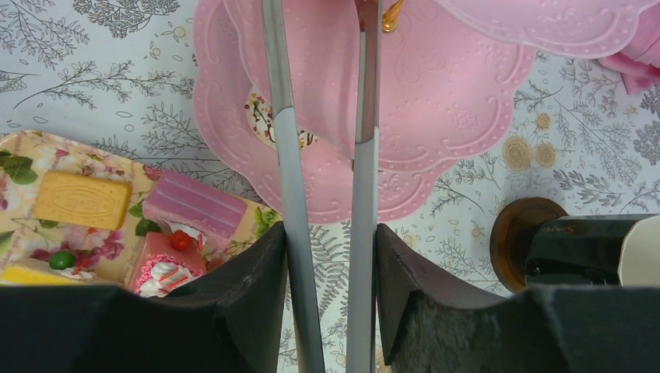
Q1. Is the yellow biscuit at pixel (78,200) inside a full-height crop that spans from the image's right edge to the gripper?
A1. no

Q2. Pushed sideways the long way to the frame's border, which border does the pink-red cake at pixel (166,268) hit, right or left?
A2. right

